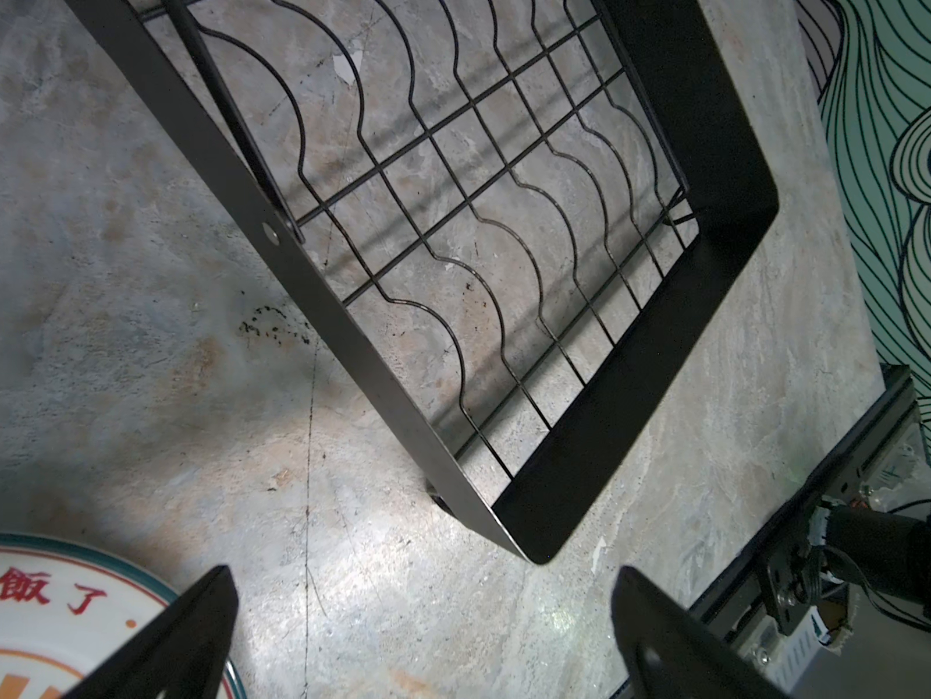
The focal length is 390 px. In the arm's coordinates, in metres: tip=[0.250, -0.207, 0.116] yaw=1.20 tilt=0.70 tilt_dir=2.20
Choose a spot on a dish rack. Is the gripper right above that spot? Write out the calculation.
Dish rack: at (522, 183)
Where the gripper would land: (334, 489)
Gap right in the image ≈ 0.106 m
Gap up in the image ≈ 0.163 m
Image right, in the arm's axes = (cos(yaw), sin(yaw)) = (cos(1.20), sin(1.20)) = (0.362, 0.932)
Image up, in the arm's axes = (-sin(yaw), cos(yaw)) = (-0.932, 0.362)
Move = gap right × image right + gap up × image up = 0.106 × (0.362, 0.932) + 0.163 × (-0.932, 0.362) = (-0.114, 0.158) m
Goal = tip + move = (0.250, -0.207) + (-0.114, 0.158) = (0.136, -0.049) m
Distance to move = √((-0.114)² + 0.158²) = 0.195 m
Lined up (within 0.02 m)? 0.195 ≥ 0.02, so no
